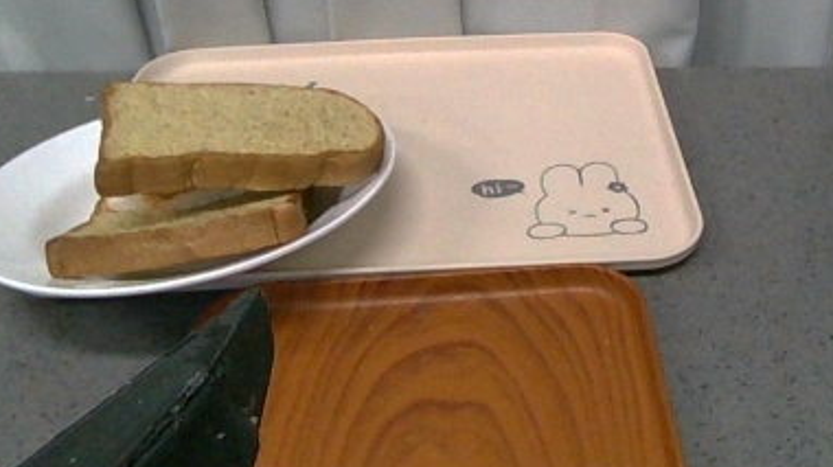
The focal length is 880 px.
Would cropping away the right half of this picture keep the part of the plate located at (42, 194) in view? yes
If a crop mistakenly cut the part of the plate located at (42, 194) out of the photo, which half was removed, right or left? left
